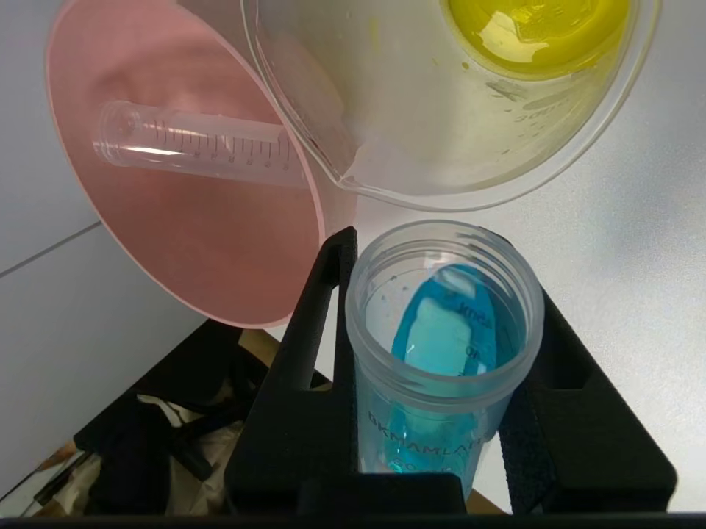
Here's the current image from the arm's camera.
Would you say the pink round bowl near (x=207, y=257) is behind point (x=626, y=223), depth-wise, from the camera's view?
yes
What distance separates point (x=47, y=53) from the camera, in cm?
approx. 19.5 centimeters
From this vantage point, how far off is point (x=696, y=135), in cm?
approx. 15.9 centimeters
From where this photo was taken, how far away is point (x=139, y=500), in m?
approx. 0.844 meters
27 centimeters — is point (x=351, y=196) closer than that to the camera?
yes
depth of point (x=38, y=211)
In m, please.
approx. 0.339 meters
